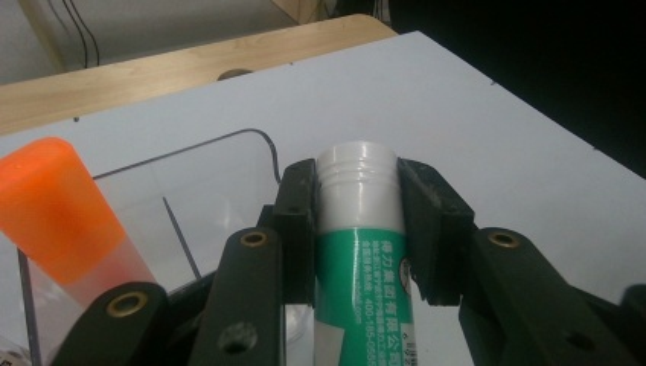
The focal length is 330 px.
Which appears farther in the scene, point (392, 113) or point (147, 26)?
point (147, 26)

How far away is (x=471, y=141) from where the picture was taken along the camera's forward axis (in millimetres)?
308

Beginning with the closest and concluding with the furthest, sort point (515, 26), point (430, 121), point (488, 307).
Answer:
1. point (488, 307)
2. point (430, 121)
3. point (515, 26)

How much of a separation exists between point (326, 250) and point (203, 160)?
2.71 inches

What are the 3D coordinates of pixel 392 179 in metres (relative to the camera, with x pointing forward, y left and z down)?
(0.098, -0.021, -0.001)

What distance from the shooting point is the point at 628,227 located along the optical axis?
0.264m

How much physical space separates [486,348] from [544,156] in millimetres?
303

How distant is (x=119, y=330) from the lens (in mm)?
52

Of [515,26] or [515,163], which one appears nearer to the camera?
[515,163]

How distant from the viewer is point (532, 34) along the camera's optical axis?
2.716ft

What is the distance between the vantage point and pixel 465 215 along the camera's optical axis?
0.244 ft

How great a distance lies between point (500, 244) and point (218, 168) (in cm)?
10.7

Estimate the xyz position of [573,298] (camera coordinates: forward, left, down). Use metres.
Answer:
(0.055, -0.042, 0.019)

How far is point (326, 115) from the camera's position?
0.306 metres

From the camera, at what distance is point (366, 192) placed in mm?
93

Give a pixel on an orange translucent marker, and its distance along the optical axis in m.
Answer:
(61, 209), 0.092 m

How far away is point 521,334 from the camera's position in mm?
51
